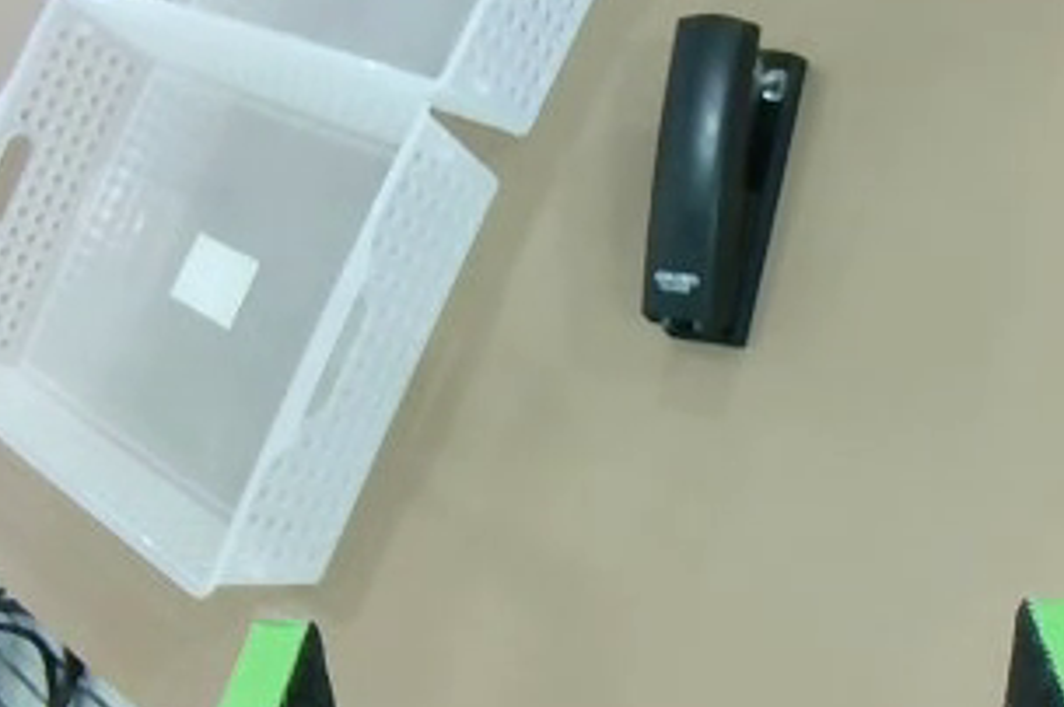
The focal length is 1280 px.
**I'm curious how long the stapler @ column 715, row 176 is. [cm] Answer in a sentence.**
The span of the stapler @ column 715, row 176 along its longest direction is 11 centimeters.

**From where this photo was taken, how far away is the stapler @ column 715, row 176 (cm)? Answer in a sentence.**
Seen from the camera, the stapler @ column 715, row 176 lies at a depth of 45 centimeters.

